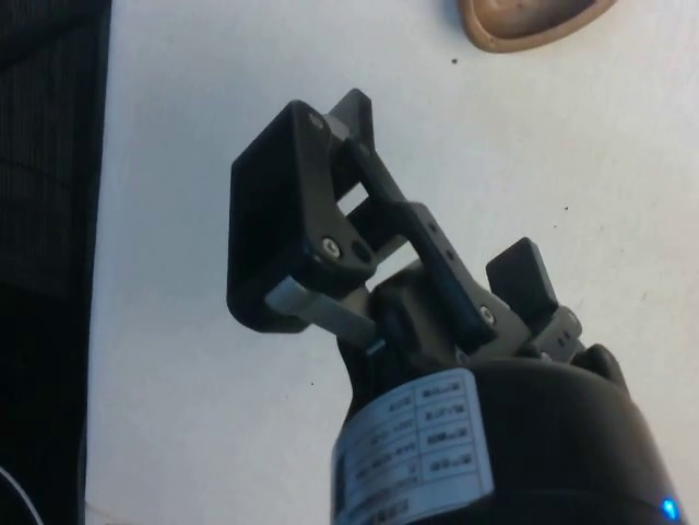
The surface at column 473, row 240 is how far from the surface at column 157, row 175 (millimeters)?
About 193mm
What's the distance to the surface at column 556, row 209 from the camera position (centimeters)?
About 38.4cm
